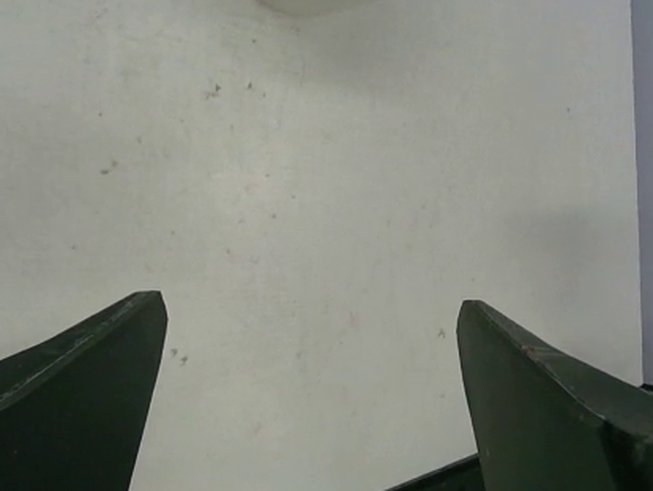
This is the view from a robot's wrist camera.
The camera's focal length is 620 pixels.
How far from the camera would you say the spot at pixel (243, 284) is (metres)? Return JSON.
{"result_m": 0.367}
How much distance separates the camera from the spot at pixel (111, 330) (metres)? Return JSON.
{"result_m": 0.115}
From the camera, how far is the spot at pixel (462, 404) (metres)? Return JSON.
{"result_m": 0.513}
